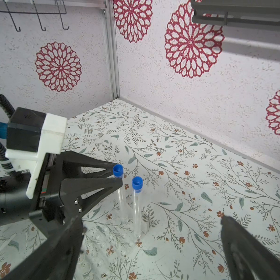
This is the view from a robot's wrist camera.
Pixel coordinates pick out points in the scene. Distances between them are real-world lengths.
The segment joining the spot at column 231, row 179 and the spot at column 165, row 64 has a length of 44 cm.
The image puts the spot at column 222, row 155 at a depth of 50 cm.
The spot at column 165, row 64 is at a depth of 59 cm.
